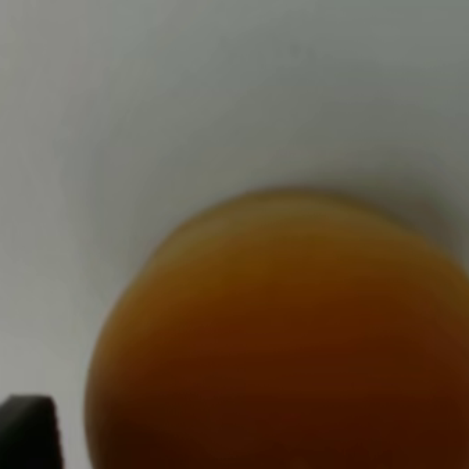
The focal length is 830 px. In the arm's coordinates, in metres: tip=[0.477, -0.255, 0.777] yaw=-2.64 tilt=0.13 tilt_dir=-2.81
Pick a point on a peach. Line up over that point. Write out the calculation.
Peach: at (296, 367)
Spot straight below the gripper: (365, 430)
Offset right in the image ~ -0.009 m
Offset up in the image ~ 0.008 m
Image right, in the arm's axes = (cos(yaw), sin(yaw)) = (cos(-2.64), sin(-2.64)) = (-0.877, -0.481)
Image up, in the arm's axes = (-sin(yaw), cos(yaw)) = (0.481, -0.877)
Move = offset right * image right + offset up * image up = -0.009 * (-0.877, -0.481) + 0.008 * (0.481, -0.877) = (0.012, -0.003) m
Target = tip + move = (0.477, -0.255) + (0.012, -0.003) = (0.489, -0.258) m
Distance to move = sqrt(0.012**2 + (-0.003)**2) = 0.012 m
Lined up already (within 0.02 m)? 0.012 < 0.02, so yes
